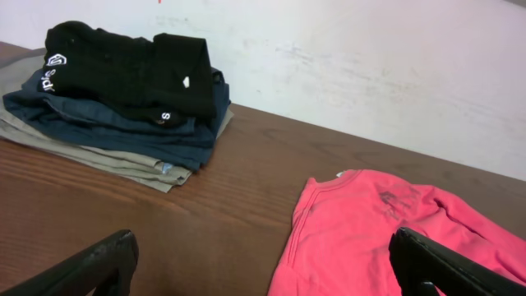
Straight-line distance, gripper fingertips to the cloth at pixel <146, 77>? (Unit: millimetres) 343
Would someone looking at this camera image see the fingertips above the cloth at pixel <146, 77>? no
